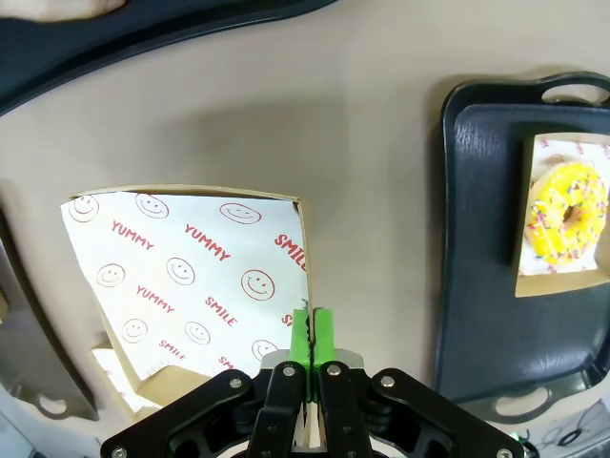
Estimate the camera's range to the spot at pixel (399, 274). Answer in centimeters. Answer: 30.8 centimeters
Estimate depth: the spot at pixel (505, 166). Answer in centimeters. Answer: 25.8 centimeters
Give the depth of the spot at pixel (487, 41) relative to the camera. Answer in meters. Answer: 0.217 meters
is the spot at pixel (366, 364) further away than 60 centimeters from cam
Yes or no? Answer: no
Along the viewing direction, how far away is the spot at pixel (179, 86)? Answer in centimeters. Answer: 25.0 centimeters
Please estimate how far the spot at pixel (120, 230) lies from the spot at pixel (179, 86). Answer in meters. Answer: 0.160 meters
